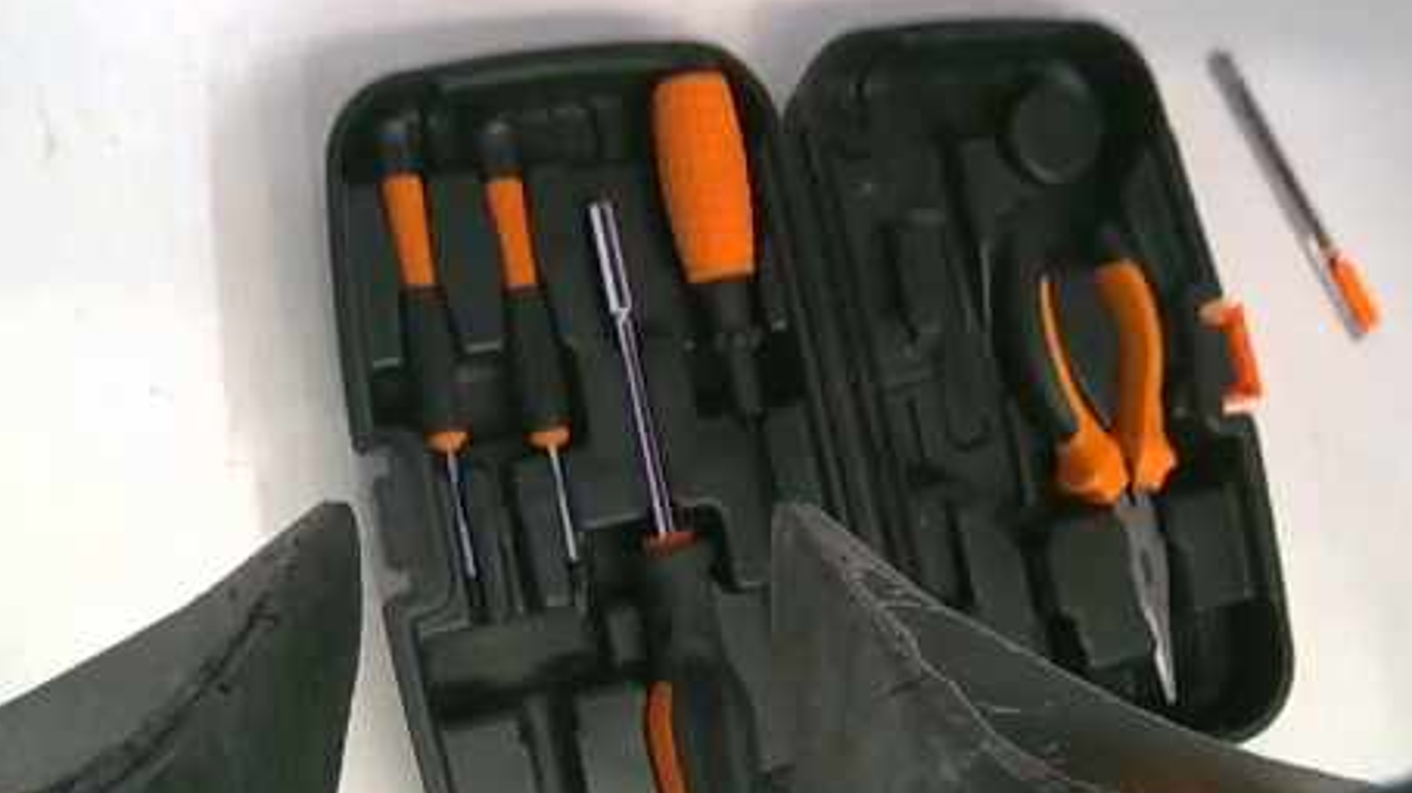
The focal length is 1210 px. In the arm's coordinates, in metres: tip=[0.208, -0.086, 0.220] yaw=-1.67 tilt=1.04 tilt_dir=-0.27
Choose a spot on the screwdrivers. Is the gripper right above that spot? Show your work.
Screwdrivers: at (514, 309)
Where the gripper would land: (384, 546)
Error right in the picture ≈ 0.037 m
Error up in the picture ≈ 0.067 m
Picture right, in the arm's axes = (cos(yaw), sin(yaw)) = (cos(-1.67), sin(-1.67)) = (-0.099, -0.995)
Picture up, in the arm's axes = (-sin(yaw), cos(yaw)) = (0.995, -0.099)
Move = error right × picture right + error up × picture up = 0.037 × (-0.099, -0.995) + 0.067 × (0.995, -0.099) = (0.063, -0.043) m
New position = tip + move = (0.208, -0.086) + (0.063, -0.043) = (0.271, -0.129) m
Distance to move = √(0.063² + (-0.043)²) = 0.076 m
Lined up (within 0.02 m)? 0.076 ≥ 0.02, so no
